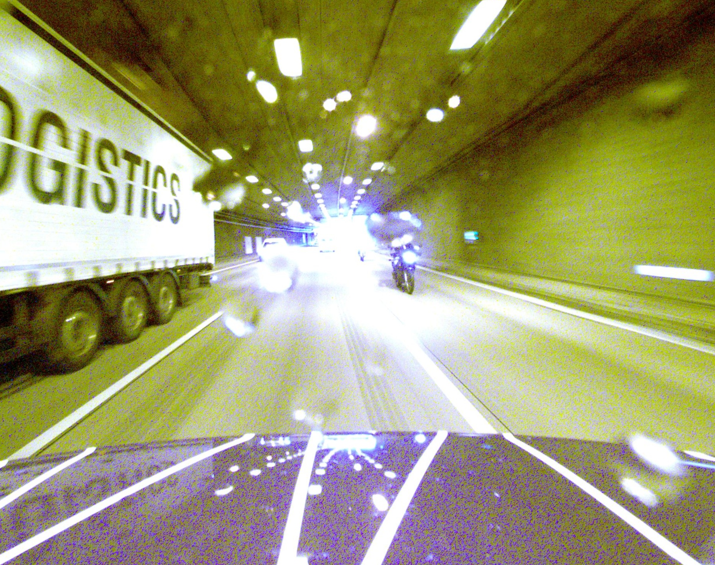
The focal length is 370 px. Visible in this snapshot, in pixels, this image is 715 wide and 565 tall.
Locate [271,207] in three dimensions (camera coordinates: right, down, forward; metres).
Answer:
(-8.48, -7.28, 35.08)

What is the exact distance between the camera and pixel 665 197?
743cm

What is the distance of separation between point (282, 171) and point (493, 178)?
9243 millimetres

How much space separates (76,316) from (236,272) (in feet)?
52.6

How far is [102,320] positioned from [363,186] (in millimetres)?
21926

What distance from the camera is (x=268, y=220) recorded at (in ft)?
180

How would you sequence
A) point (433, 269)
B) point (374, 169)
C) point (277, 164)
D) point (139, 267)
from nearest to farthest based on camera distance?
1. point (139, 267)
2. point (277, 164)
3. point (374, 169)
4. point (433, 269)

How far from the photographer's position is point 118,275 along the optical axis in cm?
510

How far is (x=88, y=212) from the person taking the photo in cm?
437

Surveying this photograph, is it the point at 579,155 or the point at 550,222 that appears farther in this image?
the point at 550,222

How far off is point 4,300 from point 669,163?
32.8 ft

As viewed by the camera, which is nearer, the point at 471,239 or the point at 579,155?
the point at 579,155

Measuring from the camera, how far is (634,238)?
827 cm

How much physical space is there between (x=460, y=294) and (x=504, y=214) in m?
4.00

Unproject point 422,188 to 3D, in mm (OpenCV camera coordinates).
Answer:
(4054, -6058, 24117)

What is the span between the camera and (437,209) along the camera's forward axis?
840 inches

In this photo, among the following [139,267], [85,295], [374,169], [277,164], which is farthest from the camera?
[374,169]

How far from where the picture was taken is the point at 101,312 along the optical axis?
4.78 metres

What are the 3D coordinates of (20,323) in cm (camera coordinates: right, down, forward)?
(-394, 49, 403)

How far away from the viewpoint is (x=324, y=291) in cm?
1218

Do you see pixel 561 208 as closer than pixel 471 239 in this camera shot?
Yes

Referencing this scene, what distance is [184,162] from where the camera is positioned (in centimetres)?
759

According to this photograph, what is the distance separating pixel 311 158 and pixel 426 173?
7.97m
